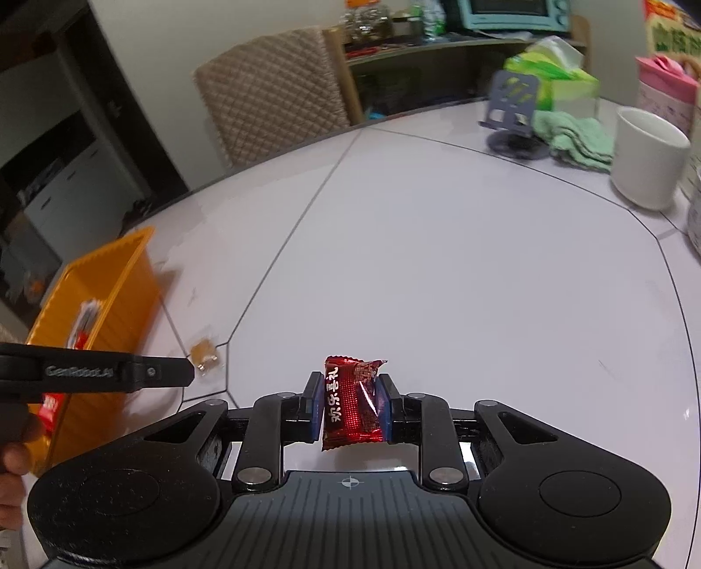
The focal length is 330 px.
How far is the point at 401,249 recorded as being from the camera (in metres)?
0.274

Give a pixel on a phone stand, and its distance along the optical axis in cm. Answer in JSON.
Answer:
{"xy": [512, 119], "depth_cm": 29.2}

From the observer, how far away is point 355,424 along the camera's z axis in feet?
0.426

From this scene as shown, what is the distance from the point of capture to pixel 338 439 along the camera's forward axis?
0.420ft

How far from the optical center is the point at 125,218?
7.611 feet

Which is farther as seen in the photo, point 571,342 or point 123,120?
point 123,120

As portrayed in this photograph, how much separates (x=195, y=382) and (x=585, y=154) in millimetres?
461

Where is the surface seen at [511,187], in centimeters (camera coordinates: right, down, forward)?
(16.4, -11.8, 29.0)

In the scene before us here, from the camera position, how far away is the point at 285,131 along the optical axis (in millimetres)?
962

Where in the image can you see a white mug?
(649, 156)

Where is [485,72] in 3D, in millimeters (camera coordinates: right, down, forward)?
(500, -856, 915)

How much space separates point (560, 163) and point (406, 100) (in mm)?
1015

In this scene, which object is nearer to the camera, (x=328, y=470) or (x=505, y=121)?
(x=328, y=470)

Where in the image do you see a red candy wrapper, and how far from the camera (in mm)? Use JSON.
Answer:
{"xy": [353, 402], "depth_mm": 135}

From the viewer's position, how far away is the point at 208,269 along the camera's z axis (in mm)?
335

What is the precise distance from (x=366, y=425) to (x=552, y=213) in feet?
0.842

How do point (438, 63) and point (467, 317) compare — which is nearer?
point (467, 317)

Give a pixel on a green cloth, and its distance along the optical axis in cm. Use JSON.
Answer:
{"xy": [578, 140], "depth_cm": 26.9}

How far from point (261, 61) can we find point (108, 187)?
226.4 centimetres

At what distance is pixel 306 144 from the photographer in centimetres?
48.0

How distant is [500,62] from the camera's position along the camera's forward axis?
2.653 ft
